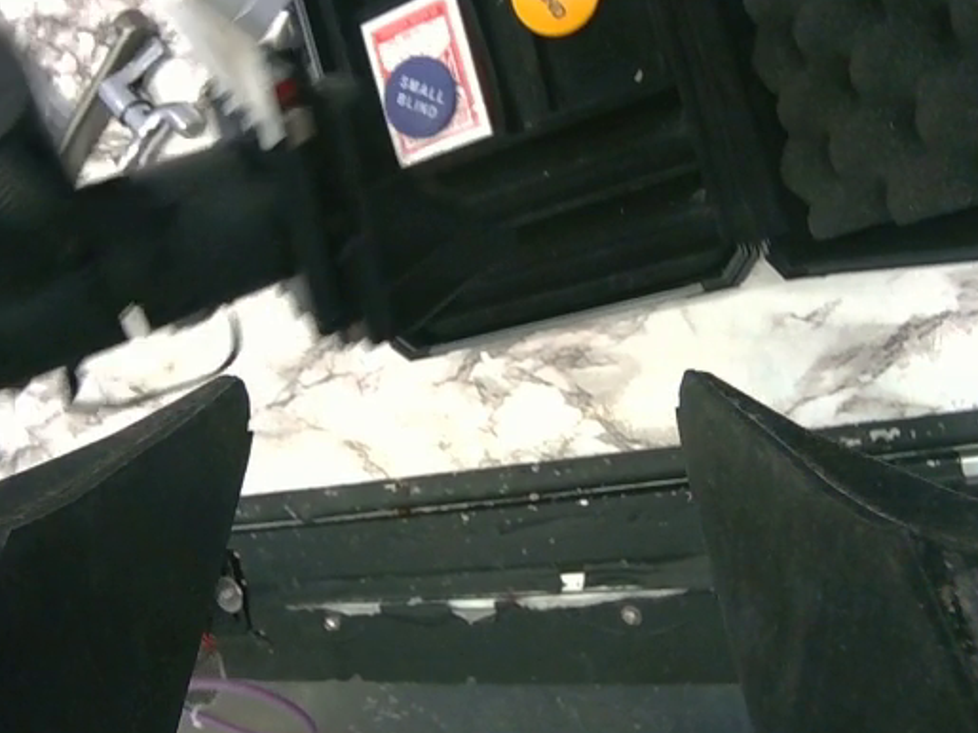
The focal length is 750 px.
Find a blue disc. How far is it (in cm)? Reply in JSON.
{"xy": [420, 90], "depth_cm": 43.9}
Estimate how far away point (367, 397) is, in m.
0.526
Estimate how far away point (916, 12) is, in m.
0.254
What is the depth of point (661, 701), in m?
0.460
